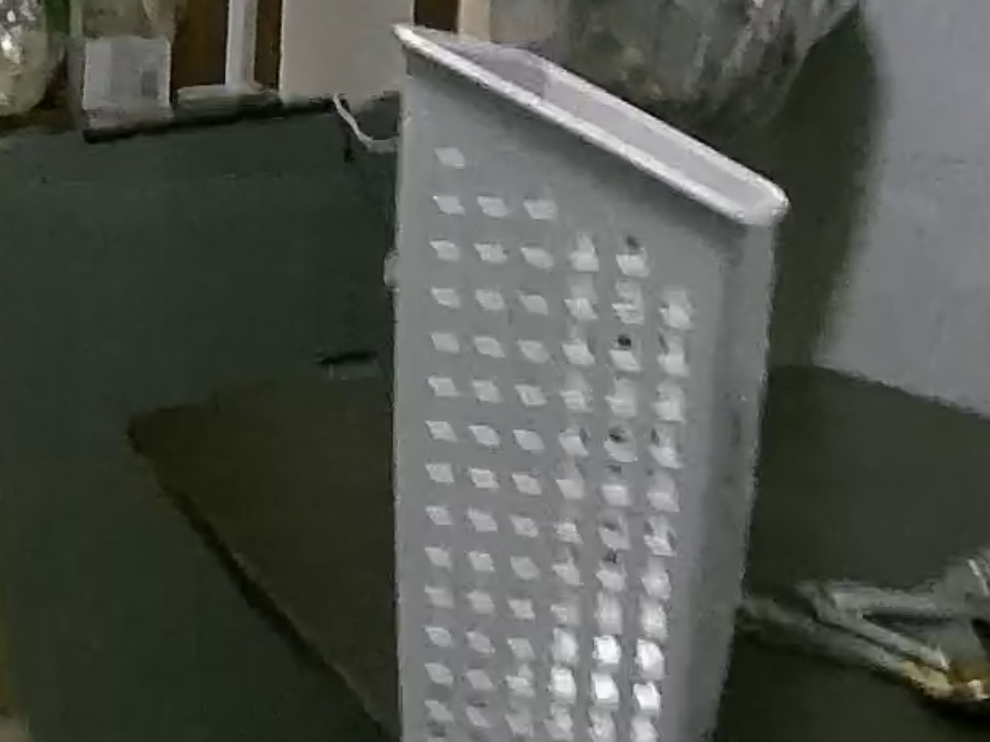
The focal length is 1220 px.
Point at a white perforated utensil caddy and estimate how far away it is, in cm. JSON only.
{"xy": [577, 255], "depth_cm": 24.5}
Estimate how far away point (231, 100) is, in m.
1.170
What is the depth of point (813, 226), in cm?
84.8
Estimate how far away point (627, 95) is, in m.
0.656
